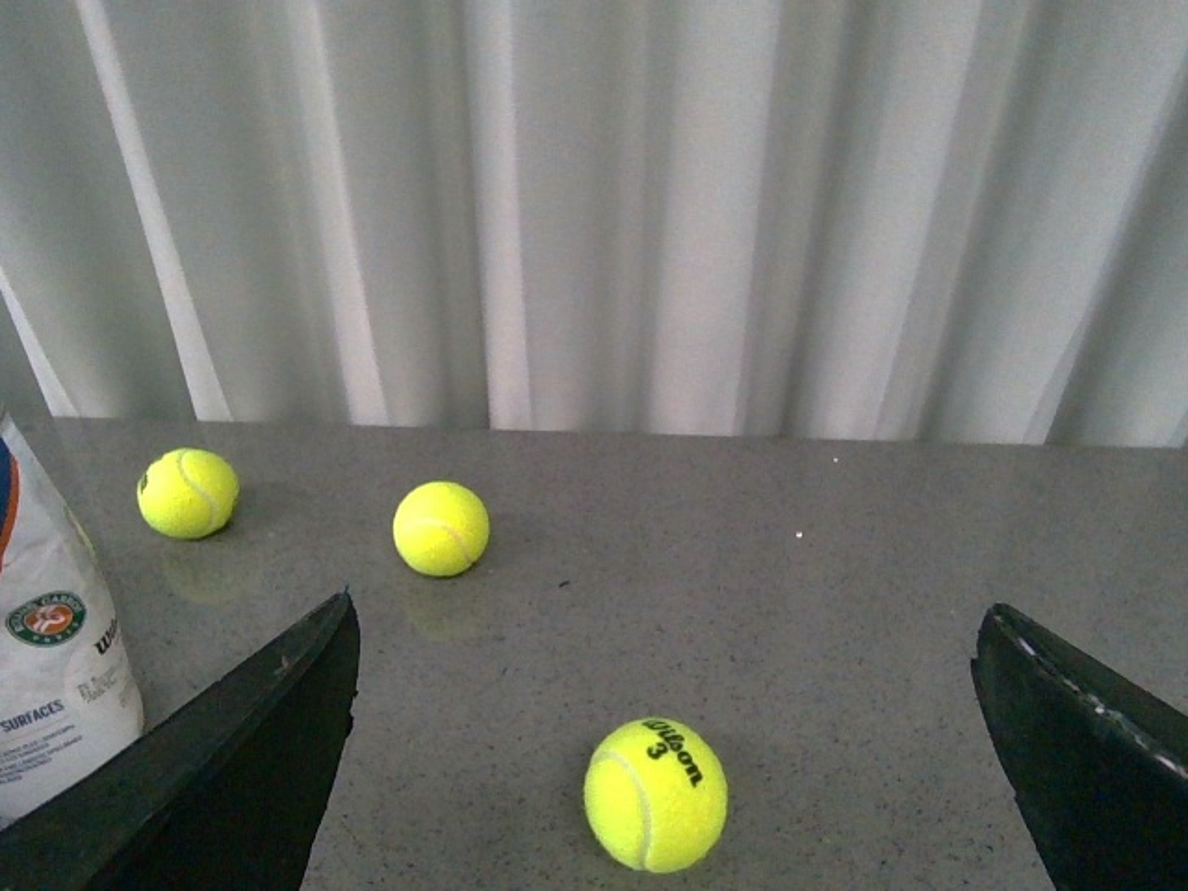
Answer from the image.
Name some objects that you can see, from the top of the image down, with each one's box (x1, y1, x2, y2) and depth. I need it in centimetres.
white plastic bag: [0, 407, 143, 828]; 33.9 cm
yellow tennis ball: [137, 447, 239, 540]; 53.5 cm
yellow tennis ball: [394, 481, 490, 577]; 50.3 cm
yellow tennis ball: [585, 718, 728, 872]; 31.6 cm

